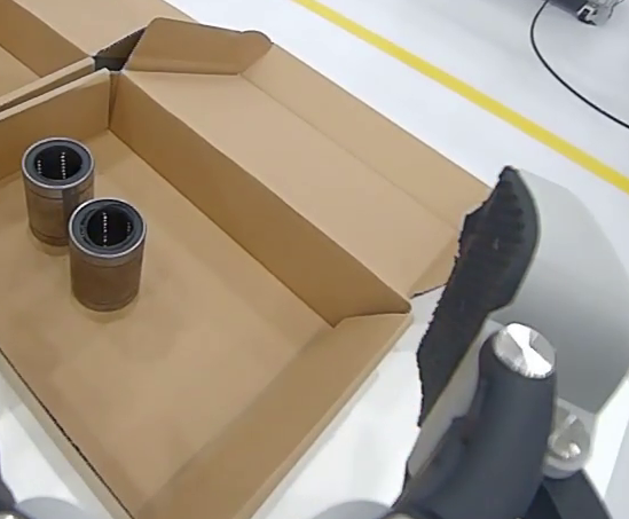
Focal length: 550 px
The distance between the camera and the spot at (623, 496) comes out to 1175 millimeters.
From the lens, the bearings seen at (63, 187) are about 365 millimeters away.
From where the picture was taken, the spot at (415, 101) is about 1821 millimeters away.
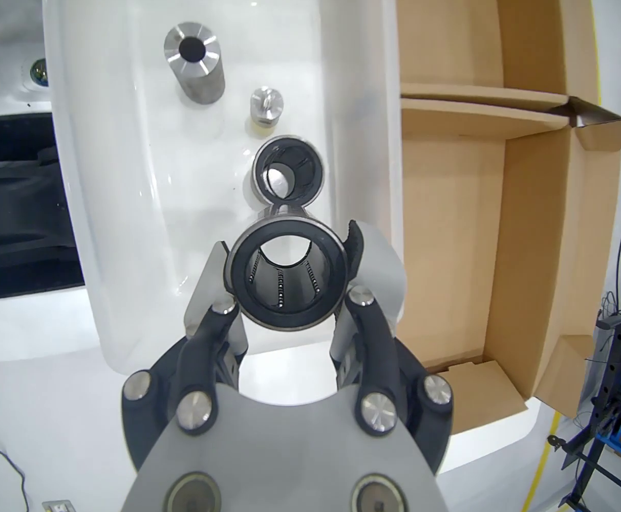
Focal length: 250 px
The distance between the camera and the spot at (533, 402) comes out to 420 millimeters.
From the lens, the spot at (223, 114) is about 210 millimeters away.
From where the picture was taken, the spot at (472, 90) is about 192 millimeters away.
